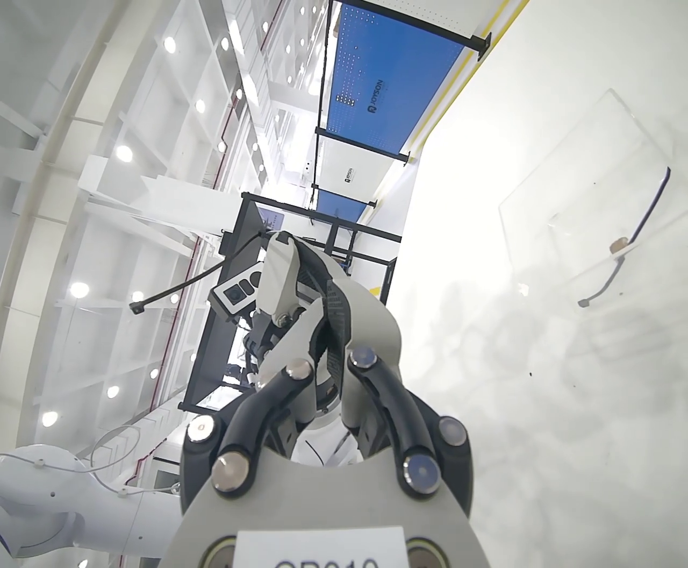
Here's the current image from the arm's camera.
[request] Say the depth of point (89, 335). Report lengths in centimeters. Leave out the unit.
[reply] 318.0
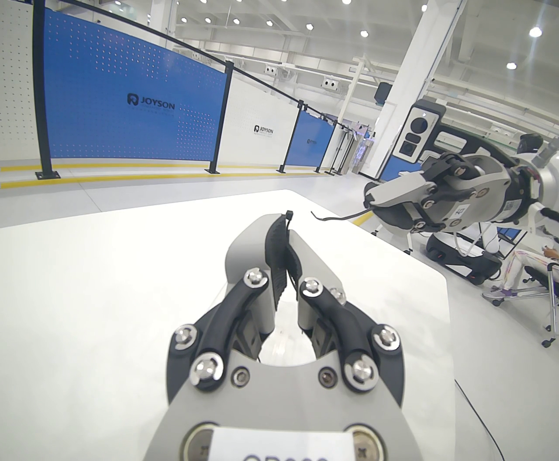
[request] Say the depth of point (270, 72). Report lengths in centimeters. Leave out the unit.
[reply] 484.6
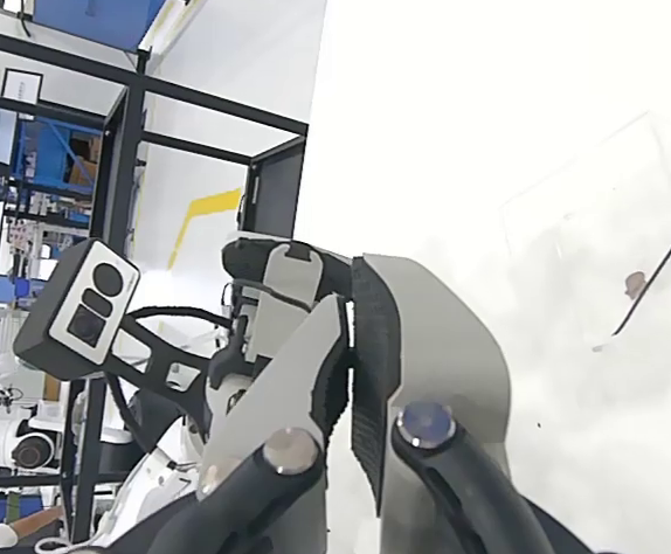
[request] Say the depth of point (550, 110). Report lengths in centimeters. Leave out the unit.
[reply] 34.5
